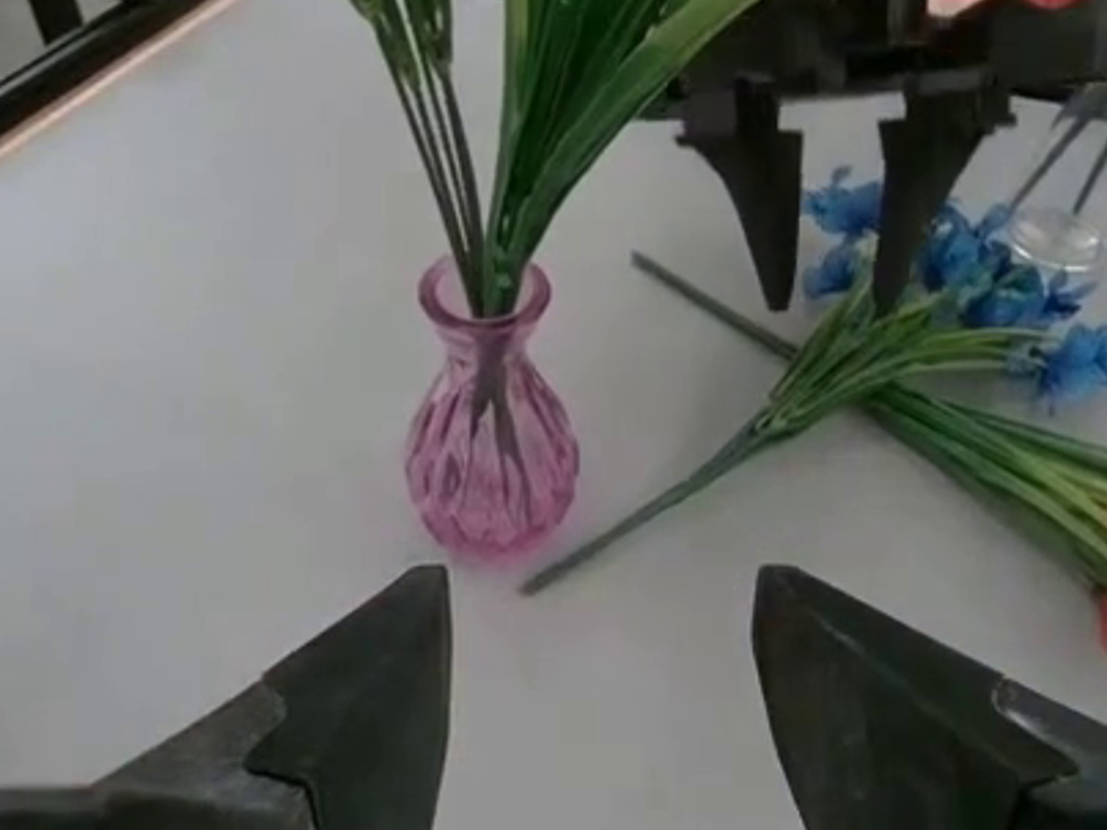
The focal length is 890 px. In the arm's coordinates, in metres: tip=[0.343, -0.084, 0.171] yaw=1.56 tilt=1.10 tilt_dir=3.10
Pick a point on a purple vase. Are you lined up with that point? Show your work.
Purple vase: at (493, 457)
Going straight down, the gripper lands: below the picture
Gap right in the picture: about -0.013 m
Gap up in the picture: about 0.134 m
Picture right, in the arm's axes = (cos(yaw), sin(yaw)) = (cos(1.56), sin(1.56)) = (0.011, 1.000)
Picture up, in the arm's axes = (-sin(yaw), cos(yaw)) = (-1.000, 0.011)
Move = gap right * picture right + gap up * picture up = -0.013 * (0.011, 1.000) + 0.134 * (-1.000, 0.011) = (-0.134, -0.012) m
New position = tip + move = (0.343, -0.084) + (-0.134, -0.012) = (0.209, -0.096) m
Length of the move = sqrt((-0.134)^2 + (-0.012)^2) = 0.135 m
Lined up (within 0.02 m)? 0.135 >= 0.02, so no
